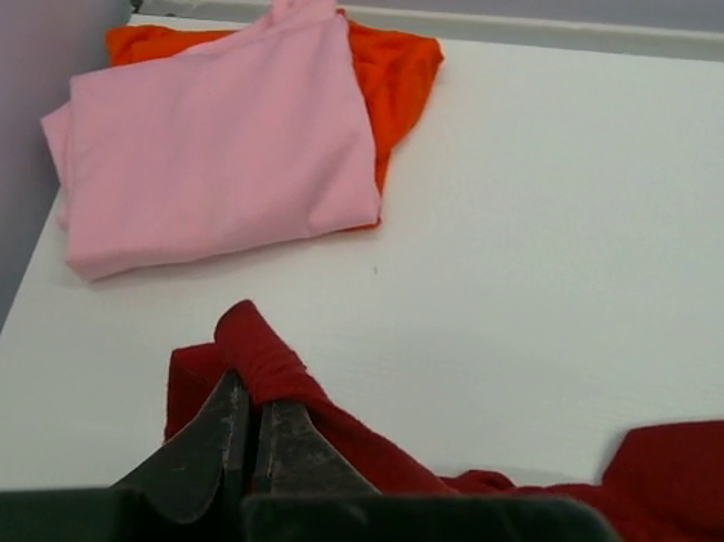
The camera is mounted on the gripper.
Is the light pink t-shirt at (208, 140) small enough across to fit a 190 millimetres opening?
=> no
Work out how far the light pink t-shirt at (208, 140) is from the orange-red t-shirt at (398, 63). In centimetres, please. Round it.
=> approximately 18 centimetres
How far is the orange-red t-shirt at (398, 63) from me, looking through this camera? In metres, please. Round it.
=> approximately 0.50 metres
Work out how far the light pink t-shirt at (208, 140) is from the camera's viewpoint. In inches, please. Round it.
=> approximately 18 inches
